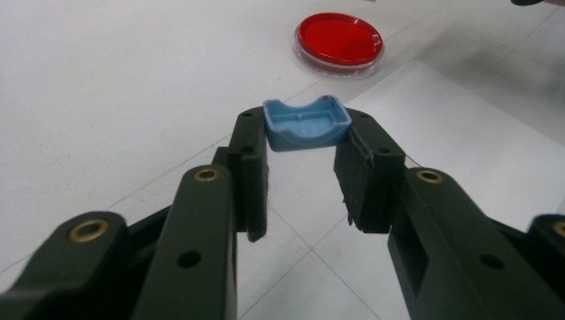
Of the point at 335,43 and the point at 435,15, the one in front from the camera's view is the point at 335,43.
The distance between the lens and the point at 61,168 is 0.173 m.
The depth of the point at 515,243 is 0.069 m.
Ranking the point at 235,51 and the point at 99,131 by depth, the farther comes out as the point at 235,51.
Along the camera's viewing axis, the point at 448,48 is 0.288 m out.
